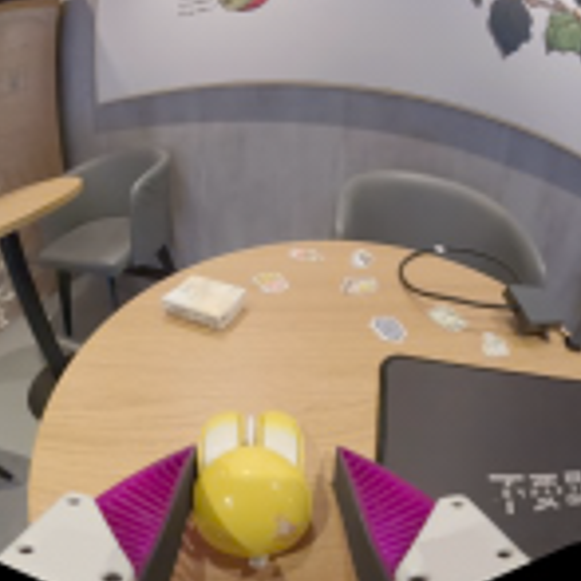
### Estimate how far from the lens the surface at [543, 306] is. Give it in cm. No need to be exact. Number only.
31

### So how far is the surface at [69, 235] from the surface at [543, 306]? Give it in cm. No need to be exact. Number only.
177

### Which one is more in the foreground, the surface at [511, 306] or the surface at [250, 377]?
surface at [250, 377]

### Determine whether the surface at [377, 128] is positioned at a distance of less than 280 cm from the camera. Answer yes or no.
Yes

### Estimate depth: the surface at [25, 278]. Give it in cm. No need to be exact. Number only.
88

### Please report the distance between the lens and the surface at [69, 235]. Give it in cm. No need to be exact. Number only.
142

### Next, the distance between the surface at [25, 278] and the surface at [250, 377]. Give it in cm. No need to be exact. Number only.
104

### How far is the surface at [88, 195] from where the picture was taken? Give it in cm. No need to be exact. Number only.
150

